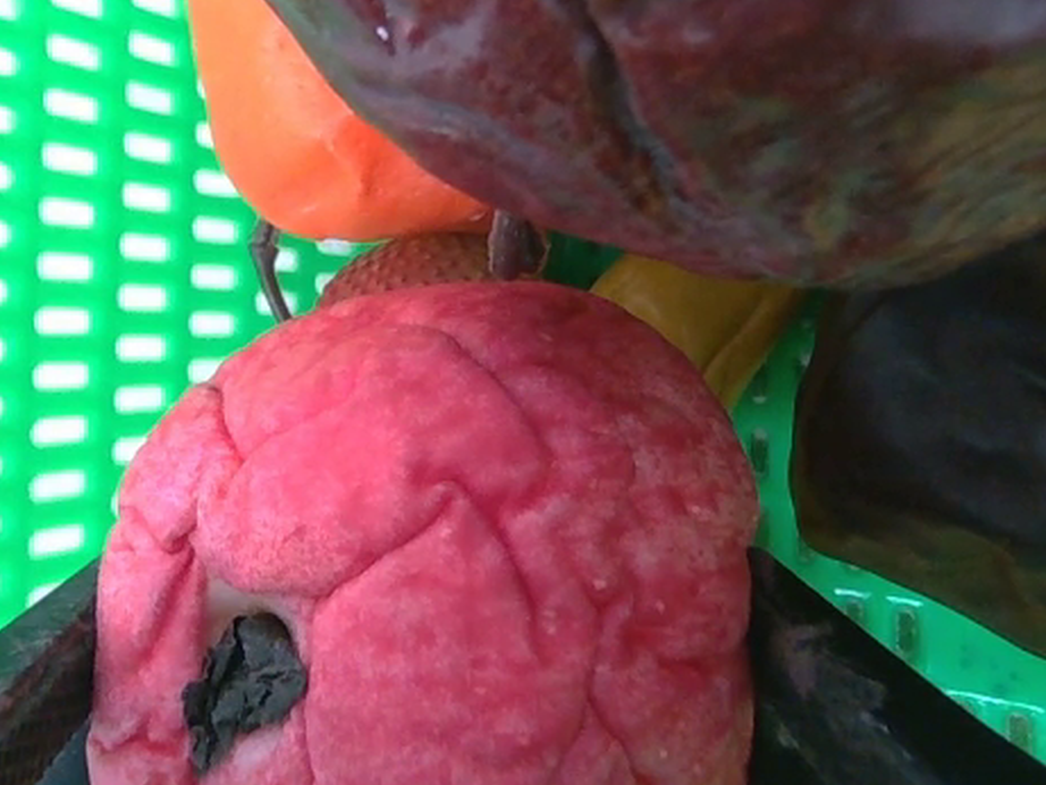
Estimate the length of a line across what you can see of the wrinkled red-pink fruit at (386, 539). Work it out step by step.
Actual size ≈ 5.6 cm
Edges: (110, 539), (752, 539)
Size in pixels = 752 - 110 = 642 px
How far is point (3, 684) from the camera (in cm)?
6.5
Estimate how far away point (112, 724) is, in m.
0.07
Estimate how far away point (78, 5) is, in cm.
11.6
